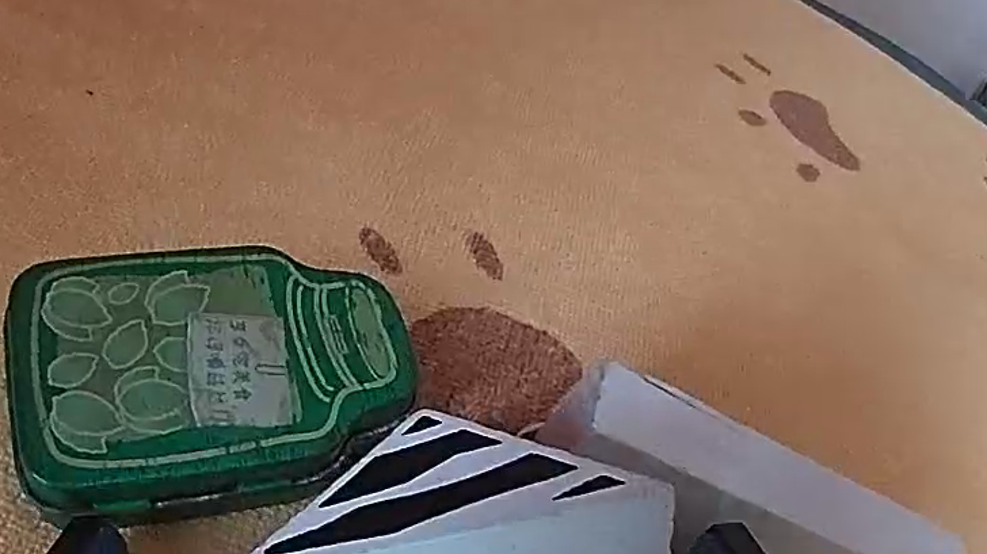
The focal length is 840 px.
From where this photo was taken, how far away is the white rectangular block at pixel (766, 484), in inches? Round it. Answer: 5
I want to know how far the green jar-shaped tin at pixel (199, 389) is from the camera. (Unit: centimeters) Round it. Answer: 12
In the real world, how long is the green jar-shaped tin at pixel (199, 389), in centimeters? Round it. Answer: 6
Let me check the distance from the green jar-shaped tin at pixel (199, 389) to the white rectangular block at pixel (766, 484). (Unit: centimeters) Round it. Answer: 9
